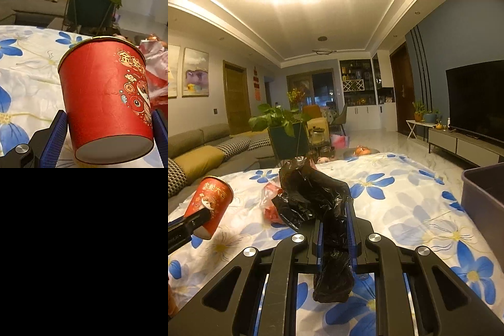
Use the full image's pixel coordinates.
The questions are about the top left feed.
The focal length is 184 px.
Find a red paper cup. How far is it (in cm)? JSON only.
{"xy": [106, 97], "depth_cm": 10.3}
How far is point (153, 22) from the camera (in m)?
4.19
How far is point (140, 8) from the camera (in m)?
4.87
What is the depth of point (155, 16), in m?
4.59
